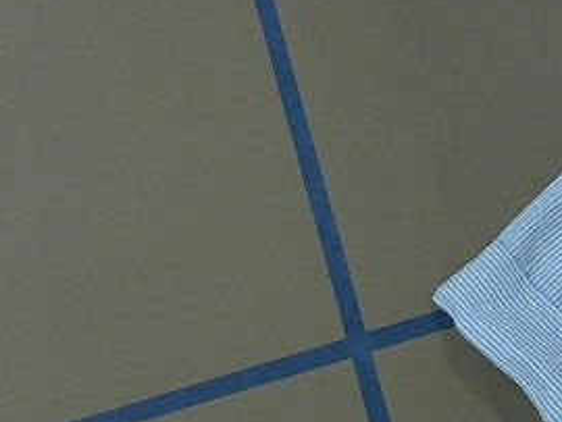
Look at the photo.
distance from camera to point (163, 111): 52.1 cm
depth at point (302, 319): 47.7 cm
camera depth of point (61, 48): 54.4 cm
point (488, 7) camera range: 49.2 cm
straight-line distance point (302, 319) to point (61, 48): 20.2 cm
measured depth of point (105, 387): 49.3 cm
